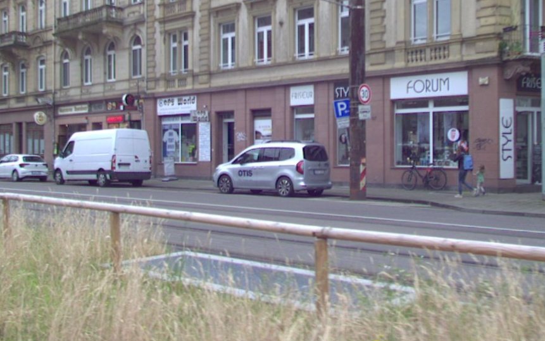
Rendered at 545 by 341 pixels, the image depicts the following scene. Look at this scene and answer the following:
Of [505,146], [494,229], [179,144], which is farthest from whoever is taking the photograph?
[179,144]

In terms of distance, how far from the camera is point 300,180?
2007 centimetres

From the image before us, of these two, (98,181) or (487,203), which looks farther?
(98,181)

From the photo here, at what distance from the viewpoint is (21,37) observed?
139ft

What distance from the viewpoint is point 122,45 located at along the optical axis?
34.1 m

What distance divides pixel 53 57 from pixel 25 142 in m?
6.34

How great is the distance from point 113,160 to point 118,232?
19469mm

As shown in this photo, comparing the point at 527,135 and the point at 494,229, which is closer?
the point at 494,229

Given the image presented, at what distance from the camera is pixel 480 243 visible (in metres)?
9.70

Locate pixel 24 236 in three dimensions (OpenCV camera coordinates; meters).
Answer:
(-3.39, 0.87, 8.61)

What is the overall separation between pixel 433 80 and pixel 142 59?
55.4ft

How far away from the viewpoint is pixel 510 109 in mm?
20423

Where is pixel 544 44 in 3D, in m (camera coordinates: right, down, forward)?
(7.55, -3.40, 17.56)

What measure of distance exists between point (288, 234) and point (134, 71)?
25120 mm

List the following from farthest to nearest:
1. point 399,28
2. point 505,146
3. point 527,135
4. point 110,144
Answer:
point 110,144 > point 527,135 > point 399,28 > point 505,146

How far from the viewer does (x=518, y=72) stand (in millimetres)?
19924

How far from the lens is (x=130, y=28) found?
33.2m

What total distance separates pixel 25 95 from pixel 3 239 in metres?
35.8

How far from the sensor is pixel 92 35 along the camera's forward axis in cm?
3540

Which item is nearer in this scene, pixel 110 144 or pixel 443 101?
pixel 443 101

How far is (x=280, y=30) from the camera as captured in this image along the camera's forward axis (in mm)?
26493

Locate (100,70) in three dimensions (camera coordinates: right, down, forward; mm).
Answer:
(-9779, -5507, 35500)

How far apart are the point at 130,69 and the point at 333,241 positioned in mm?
26303
